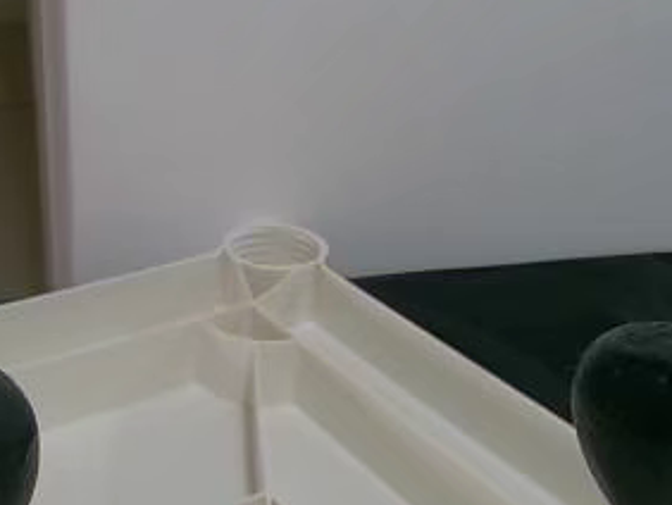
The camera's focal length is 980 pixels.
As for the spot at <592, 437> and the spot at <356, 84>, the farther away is the spot at <356, 84>.
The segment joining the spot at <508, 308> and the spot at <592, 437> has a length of 41.9cm.
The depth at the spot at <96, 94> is 45.2cm.
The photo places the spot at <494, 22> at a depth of 49.4cm.
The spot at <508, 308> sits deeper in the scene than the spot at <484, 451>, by 14.8cm.
